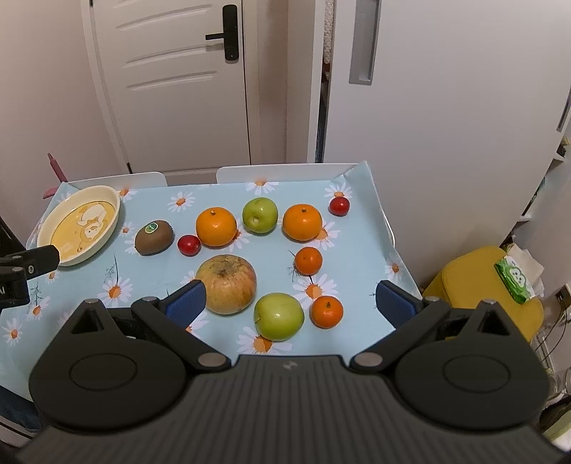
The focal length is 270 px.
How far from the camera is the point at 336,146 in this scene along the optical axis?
21.28 inches

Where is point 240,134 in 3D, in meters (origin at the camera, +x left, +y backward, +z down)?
(0.255, -1.343, -0.458)

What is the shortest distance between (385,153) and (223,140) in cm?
102.3

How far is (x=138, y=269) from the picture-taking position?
353 mm

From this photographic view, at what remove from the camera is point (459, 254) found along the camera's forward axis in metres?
0.91

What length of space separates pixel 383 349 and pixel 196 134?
1.45m

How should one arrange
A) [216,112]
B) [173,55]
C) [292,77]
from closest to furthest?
[292,77], [173,55], [216,112]

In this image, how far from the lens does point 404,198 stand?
2.181 feet

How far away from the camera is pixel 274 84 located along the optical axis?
1161mm

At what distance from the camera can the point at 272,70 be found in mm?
1112

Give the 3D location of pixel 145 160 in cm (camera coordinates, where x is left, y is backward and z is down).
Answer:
(85.1, -139.3, -35.8)

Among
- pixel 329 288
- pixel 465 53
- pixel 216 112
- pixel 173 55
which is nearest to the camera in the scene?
pixel 329 288

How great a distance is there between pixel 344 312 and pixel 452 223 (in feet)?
2.17

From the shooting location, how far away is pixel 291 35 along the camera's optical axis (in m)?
0.76

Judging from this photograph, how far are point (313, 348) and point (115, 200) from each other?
42.7 cm

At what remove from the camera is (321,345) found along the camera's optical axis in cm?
28.7

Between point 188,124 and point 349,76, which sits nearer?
point 349,76

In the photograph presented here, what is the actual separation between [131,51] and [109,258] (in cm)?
115.9

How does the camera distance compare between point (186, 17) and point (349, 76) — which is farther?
point (186, 17)

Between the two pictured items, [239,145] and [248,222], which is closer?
[248,222]

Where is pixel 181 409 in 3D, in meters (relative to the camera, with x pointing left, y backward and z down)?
(0.021, -0.039, 0.037)

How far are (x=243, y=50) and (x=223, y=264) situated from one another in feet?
3.64

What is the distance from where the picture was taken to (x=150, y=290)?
33.0 centimetres
